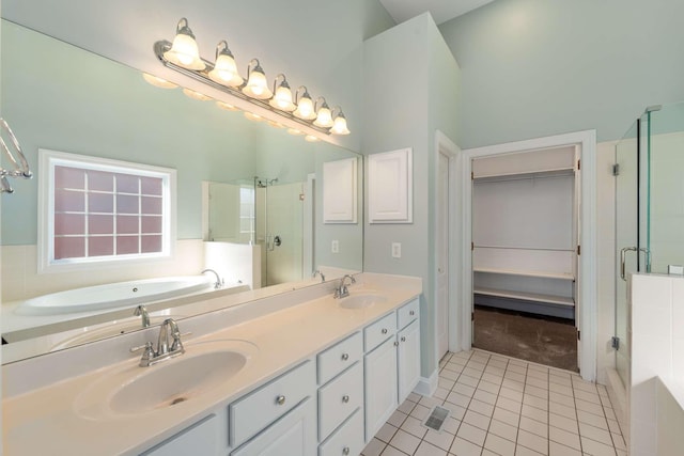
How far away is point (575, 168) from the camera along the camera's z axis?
8.16 feet

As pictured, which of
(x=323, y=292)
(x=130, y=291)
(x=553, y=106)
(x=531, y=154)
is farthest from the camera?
(x=531, y=154)

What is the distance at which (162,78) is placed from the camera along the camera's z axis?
4.02 feet

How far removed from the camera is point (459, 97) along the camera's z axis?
9.47ft

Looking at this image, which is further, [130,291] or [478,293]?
[478,293]

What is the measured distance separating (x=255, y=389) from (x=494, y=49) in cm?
344

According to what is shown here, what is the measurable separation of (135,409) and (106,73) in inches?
48.9

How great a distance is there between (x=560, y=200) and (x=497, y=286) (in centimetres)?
146

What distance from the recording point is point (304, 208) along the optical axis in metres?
1.95

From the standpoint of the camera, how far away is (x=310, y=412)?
117 cm

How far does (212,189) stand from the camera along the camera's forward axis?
1.44m

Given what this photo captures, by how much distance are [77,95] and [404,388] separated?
229cm

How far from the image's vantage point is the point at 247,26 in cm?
154

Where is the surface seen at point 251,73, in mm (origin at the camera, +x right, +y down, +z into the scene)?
(-477, -818, 1475)

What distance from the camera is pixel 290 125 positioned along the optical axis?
1.84m

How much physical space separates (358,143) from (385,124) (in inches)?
10.9

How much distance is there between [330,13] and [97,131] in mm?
1844

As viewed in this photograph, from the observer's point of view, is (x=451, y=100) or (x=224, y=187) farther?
(x=451, y=100)

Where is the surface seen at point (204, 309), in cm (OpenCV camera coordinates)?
(-66, 39, 134)

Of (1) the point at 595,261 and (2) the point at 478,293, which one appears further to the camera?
(2) the point at 478,293

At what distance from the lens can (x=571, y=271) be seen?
3.66m

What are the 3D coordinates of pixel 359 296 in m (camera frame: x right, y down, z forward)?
(0.13, 0.52, 2.10)

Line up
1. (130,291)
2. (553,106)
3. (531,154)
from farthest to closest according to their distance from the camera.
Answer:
(531,154) > (553,106) > (130,291)
